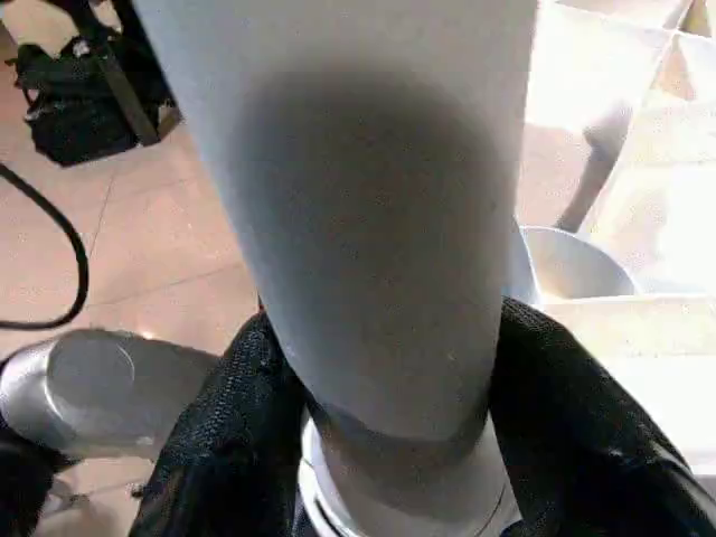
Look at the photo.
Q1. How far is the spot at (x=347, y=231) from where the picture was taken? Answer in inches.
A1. It's roughly 2.1 in from the lens.

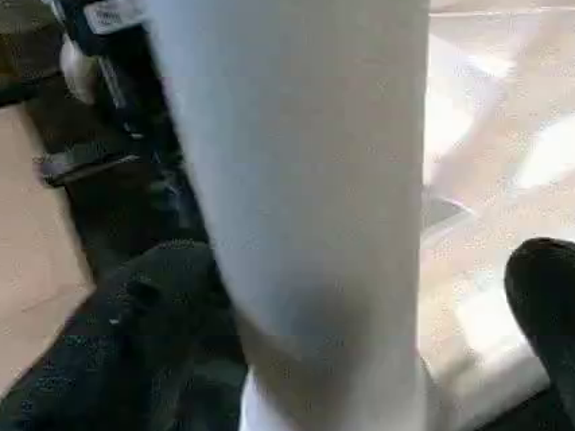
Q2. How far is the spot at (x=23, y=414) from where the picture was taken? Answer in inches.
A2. It's roughly 2.5 in from the lens.

